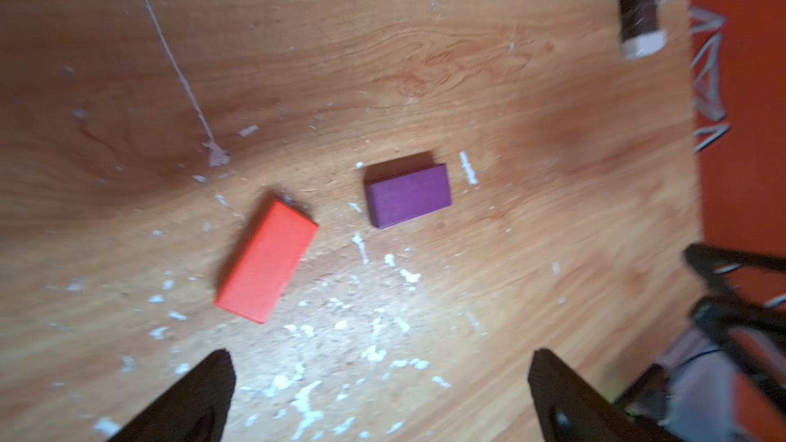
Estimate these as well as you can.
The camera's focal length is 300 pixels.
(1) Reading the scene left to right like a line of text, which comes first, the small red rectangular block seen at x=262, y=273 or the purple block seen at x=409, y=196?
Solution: The small red rectangular block
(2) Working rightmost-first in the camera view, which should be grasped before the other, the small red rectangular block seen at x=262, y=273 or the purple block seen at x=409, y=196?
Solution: The purple block
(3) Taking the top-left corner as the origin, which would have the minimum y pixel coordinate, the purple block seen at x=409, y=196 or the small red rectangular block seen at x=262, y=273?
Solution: The purple block
